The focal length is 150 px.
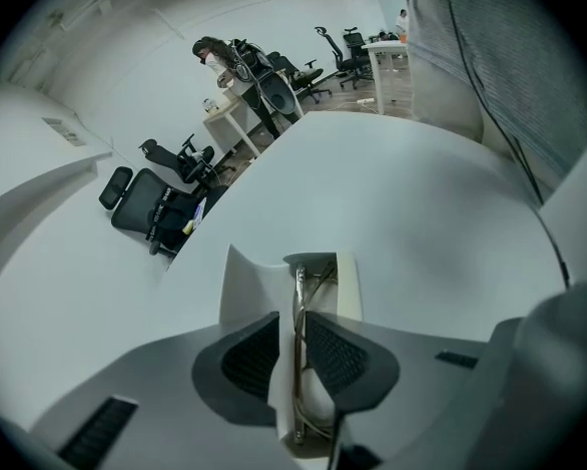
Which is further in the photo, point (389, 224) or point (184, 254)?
point (184, 254)

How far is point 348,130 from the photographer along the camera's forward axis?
212 millimetres

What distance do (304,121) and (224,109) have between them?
1691 millimetres

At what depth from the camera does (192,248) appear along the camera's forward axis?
0.802 ft

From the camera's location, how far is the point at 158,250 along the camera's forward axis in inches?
28.72

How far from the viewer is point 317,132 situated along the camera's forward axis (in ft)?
0.79

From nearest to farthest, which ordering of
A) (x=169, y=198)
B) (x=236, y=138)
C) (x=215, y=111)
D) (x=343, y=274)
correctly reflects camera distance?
(x=343, y=274) < (x=169, y=198) < (x=215, y=111) < (x=236, y=138)

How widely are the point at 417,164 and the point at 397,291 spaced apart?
0.15m

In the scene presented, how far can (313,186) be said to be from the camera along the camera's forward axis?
0.625 ft

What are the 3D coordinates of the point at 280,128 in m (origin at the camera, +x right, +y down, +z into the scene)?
(-0.189, -1.674, 2.087)

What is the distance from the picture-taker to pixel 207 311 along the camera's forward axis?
0.575ft

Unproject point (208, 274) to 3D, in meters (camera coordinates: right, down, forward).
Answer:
(-0.125, 0.058, 0.201)

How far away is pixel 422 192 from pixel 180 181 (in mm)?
2889

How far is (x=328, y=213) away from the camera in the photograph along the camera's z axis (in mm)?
165

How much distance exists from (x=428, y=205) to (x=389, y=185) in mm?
47

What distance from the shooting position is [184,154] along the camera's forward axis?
1517 mm

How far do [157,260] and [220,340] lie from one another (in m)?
1.38

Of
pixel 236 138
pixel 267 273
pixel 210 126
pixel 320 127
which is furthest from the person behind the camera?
pixel 236 138

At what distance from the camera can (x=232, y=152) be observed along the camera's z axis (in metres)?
2.40

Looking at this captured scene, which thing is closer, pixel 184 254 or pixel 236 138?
pixel 184 254

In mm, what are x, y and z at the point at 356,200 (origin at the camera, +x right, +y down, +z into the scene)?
(69, -38, 157)

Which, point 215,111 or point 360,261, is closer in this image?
point 360,261
